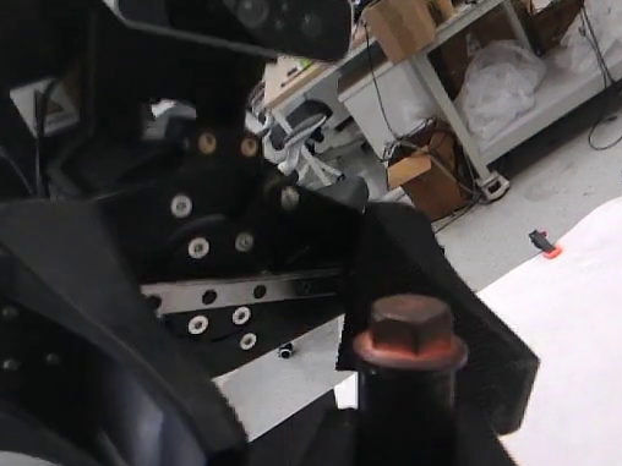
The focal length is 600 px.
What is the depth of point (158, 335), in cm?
9.9
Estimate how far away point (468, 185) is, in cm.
250.4
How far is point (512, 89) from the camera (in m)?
2.444
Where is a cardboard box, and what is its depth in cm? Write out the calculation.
Position in the image: (431, 188)
Edges: (416, 151), (449, 213)
Size in the image = sqrt((449 - 416)^2 + (213 - 151)^2) = 70 px
True size ≈ 29.3 cm
Depth = focal length * true size / size in the image = 600 * 29.3 / 70 = 251.1 cm
